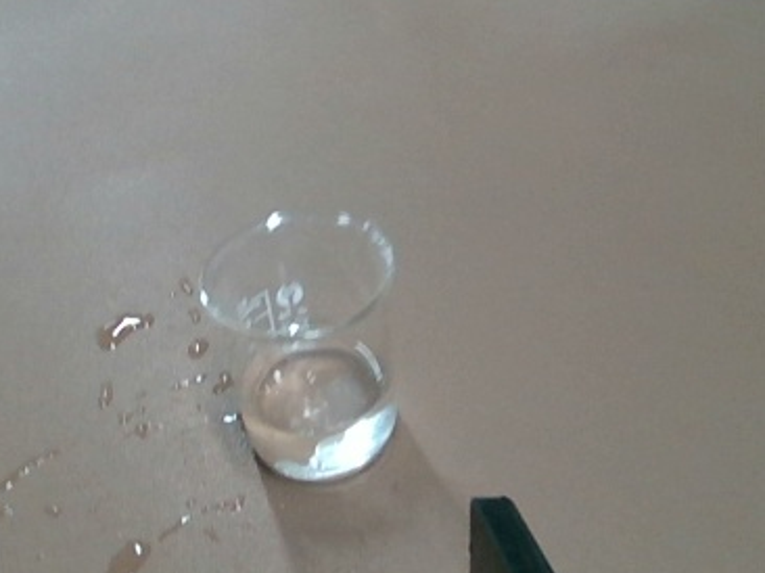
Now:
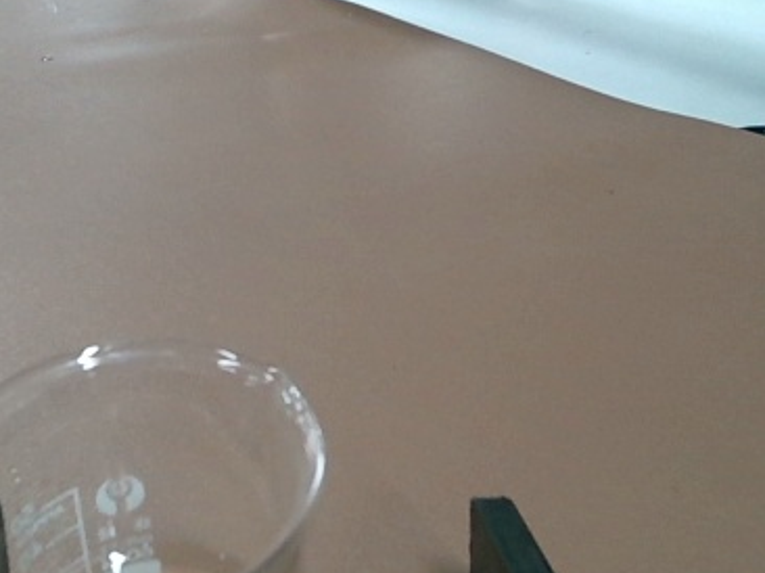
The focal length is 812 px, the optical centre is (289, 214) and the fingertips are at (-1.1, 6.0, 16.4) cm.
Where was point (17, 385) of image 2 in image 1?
[232, 241]
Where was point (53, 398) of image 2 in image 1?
[251, 246]
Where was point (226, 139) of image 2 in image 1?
[338, 39]
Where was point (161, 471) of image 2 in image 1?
[311, 281]
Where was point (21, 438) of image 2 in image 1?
[236, 266]
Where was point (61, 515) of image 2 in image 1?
[260, 305]
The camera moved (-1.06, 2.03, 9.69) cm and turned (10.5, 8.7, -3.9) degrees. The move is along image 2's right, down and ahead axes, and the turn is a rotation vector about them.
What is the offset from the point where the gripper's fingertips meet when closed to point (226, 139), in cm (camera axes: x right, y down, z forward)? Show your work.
Same point in image 1: (338, 39)
Lens distortion: small
With the camera's turn undone = (338, 39) rotated by (-10.5, -8.7, 3.9) degrees = (221, 190)
Disparity in y = 190 - 139 = 51 px
Pixels from centre = 190 - 214 = -24 px
Depth = (focal length · move down - pixels from centre · move ahead) / disparity = (812 · 2.03 - (-24) · 9.69) / 51 = (1648.36 - (-232.56)) / 51 = 1880.92 / 51 = 36.9 cm
Right of the camera = (x - centre x) · depth / focal length = (226 - 289) · 36.9 / 812 = -2.9 cm
Down from the camera = (y - centre y) · depth / focal length = (139 - 214) · 36.9 / 812 = -3.4 cm
From the fingertips = (right, down, depth) - fingertips = (-2.9, -3.4, 36.9) - (-1.1, 6.0, 16.4) = (-1.8, -9.4, 20.5) cm
Between the fingers? no
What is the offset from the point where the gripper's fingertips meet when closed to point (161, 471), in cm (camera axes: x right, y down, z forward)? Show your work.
Same point in image 1: (311, 281)
Lens distortion: small, but the parallax is too slight for a reliable depth
Estimated depth ≈ 17.8 cm
Right of the camera = (x - centre x) · depth / focal length = (161 - 289) · 17.8 / 812 = -2.8 cm
Down from the camera = (y - centre y) · depth / focal length = (471 - 214) · 17.8 / 812 = 5.6 cm
From the fingertips = (right, down, depth) - fingertips = (-2.8, 5.6, 17.8) - (-1.1, 6.0, 16.4) = (-1.7, -0.4, 1.4) cm
Between the fingers? maybe
